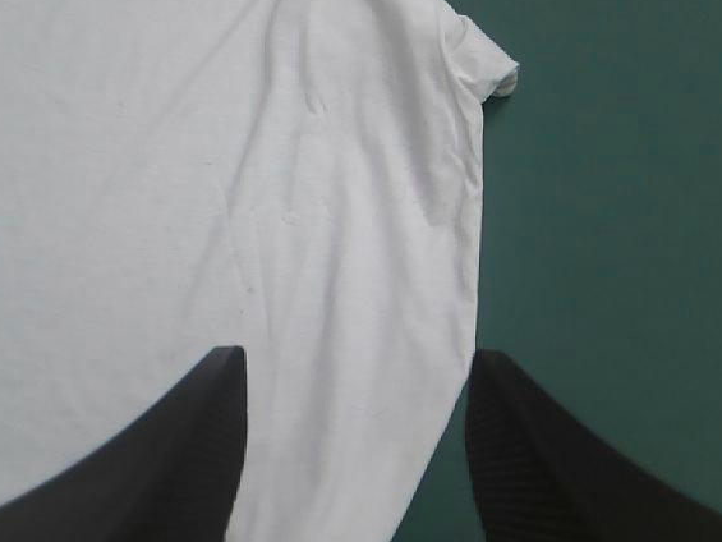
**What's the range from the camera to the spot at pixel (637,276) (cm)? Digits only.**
39.9

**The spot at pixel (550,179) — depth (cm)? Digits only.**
41.6

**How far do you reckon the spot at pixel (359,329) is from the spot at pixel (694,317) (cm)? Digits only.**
20.2

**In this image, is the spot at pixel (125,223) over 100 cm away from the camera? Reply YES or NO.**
NO

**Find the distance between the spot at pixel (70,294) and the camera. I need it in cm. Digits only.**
40.4

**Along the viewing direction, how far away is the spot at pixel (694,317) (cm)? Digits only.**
39.2

